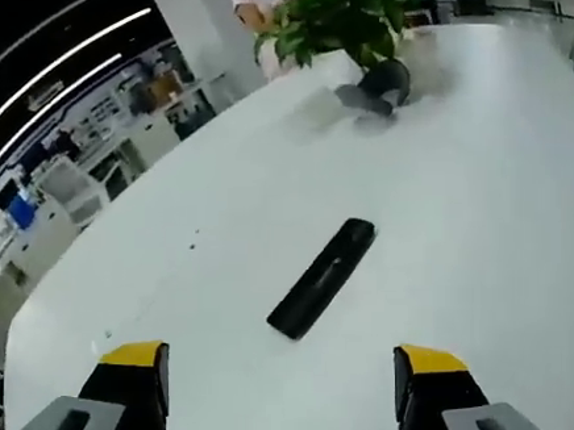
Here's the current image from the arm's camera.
(1) What is the depth value of the surface at (x=159, y=157)?
Solution: About 2.256 m from the camera.
(2) Checking: how far is the surface at (x=353, y=229) from my camera right now?
Solution: Depth: 0.305 m.
(3) From the camera, how far is the surface at (x=125, y=151)?
Solution: 2.068 m or so.
(4) How far off is the surface at (x=237, y=428) from whoever took this picture?
Solution: 0.194 m from the camera.
(5) Which is at a greater distance from the camera, the surface at (x=421, y=47) or the surface at (x=161, y=293)?
Solution: The surface at (x=421, y=47) is the more distant one.
(6) is the camera less than 1 m away from the surface at (x=217, y=29)
Write 1 for yes and 0 for no.
Solution: 0
(7) Please give distance of the surface at (x=353, y=229) from the surface at (x=217, y=29).
Solution: Straight line: 2.766 m.
(8) How far apart, point to point, are the surface at (x=237, y=428) and the surface at (x=161, y=293)?
Solution: It's about 0.236 m.
